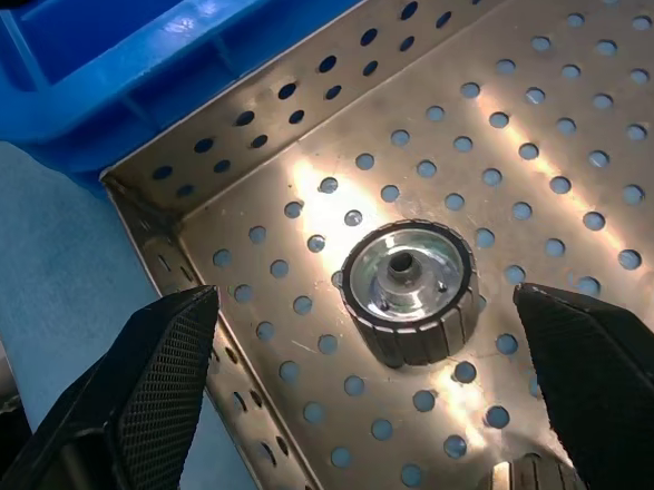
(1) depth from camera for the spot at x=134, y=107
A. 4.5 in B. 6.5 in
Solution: A.
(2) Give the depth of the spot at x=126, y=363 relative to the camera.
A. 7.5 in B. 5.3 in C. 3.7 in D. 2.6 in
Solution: D.
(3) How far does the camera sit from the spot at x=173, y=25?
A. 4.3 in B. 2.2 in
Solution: A.
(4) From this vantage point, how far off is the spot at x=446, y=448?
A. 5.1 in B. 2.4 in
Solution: A.
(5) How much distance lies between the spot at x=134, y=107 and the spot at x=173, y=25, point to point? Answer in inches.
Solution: 0.9 in
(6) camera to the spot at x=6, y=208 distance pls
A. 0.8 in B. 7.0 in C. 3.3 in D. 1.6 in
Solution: B.
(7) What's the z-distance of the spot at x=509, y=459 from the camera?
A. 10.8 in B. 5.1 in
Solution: B.
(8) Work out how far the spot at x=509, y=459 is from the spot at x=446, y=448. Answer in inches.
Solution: 0.7 in
